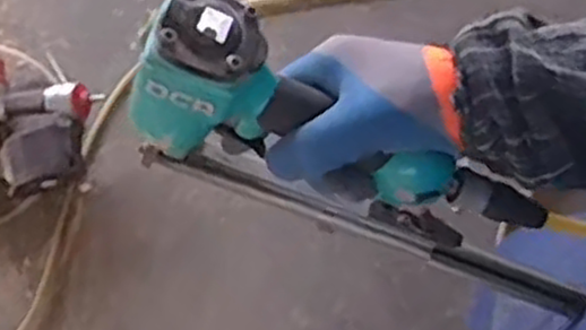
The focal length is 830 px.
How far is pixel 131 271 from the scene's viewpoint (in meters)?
1.614

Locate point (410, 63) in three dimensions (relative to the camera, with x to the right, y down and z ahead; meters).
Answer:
(0.066, -0.057, 0.462)

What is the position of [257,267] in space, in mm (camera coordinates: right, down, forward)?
(-69, 198, 1609)

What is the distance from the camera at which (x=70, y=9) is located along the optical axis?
1.703m

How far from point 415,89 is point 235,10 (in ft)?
0.349

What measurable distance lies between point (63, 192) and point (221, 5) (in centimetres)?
126.8

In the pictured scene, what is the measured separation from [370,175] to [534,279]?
181 mm

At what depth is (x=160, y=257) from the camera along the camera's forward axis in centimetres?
162.0

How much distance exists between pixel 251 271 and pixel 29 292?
42.7cm

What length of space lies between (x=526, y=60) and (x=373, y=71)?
0.083 meters

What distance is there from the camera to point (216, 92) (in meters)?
0.440

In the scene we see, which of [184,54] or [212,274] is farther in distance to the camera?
[212,274]

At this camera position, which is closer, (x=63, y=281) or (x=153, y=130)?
(x=153, y=130)

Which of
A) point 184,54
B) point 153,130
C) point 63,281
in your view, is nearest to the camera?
point 184,54

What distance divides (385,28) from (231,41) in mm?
1230

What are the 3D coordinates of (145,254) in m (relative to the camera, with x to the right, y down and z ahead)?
(-0.286, 0.174, 1.619)

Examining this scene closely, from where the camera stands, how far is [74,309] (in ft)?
5.149

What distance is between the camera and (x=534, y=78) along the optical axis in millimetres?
437

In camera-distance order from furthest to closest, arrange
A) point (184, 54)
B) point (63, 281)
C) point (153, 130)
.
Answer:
point (63, 281) > point (153, 130) > point (184, 54)

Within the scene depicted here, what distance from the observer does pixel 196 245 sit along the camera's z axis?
1.622 m

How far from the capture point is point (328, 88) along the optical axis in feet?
1.566

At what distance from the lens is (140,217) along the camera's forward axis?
162.5 cm
